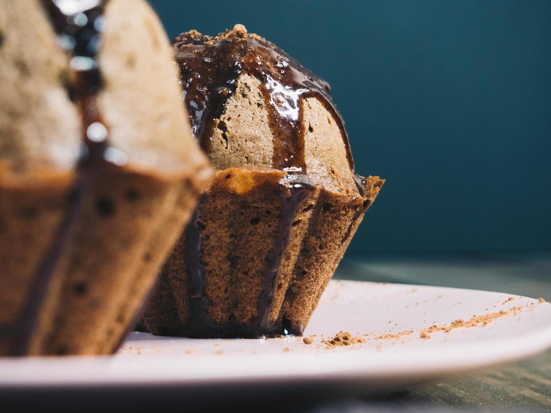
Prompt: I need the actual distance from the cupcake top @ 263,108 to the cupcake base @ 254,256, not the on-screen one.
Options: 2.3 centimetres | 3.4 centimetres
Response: 3.4 centimetres

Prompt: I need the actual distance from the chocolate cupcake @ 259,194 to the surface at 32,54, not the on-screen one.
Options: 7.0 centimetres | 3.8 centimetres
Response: 7.0 centimetres

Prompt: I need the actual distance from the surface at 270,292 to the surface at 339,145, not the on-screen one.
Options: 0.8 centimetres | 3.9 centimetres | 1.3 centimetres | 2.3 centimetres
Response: 3.9 centimetres

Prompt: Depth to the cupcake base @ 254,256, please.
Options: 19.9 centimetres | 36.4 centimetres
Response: 19.9 centimetres

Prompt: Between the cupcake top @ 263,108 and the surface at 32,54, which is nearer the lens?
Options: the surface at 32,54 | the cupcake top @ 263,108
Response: the surface at 32,54

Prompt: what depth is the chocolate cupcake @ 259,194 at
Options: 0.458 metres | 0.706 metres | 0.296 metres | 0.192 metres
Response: 0.192 metres

